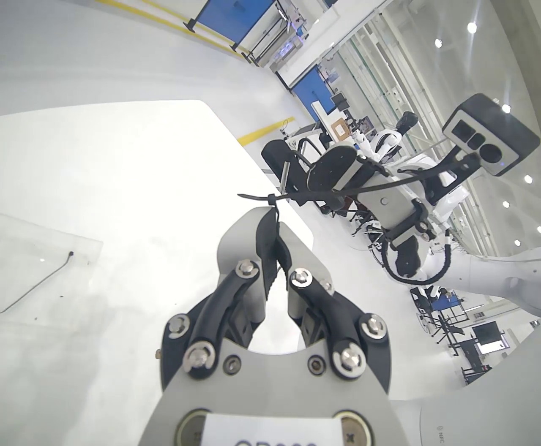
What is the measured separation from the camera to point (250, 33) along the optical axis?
342.6 cm

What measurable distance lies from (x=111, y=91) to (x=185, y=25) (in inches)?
80.83

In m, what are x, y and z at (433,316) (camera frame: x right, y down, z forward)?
(3.556, 2.133, 4.380)

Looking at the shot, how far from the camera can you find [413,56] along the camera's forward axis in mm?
4106

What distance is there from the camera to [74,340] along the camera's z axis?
18.5 cm

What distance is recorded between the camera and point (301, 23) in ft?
12.68

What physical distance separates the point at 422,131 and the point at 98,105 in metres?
6.39

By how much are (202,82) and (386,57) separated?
462.9cm

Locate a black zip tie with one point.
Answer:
(334,194)

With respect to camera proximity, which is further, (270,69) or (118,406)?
(270,69)

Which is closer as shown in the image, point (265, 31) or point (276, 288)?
point (276, 288)

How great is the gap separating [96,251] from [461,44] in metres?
5.85

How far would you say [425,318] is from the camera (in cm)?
435.5

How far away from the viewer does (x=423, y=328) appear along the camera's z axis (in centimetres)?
397.9

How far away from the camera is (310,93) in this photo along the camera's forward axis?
483.1cm

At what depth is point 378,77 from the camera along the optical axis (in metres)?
4.71

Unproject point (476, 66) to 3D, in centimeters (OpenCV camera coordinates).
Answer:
(376.0, -294.1, 328.9)
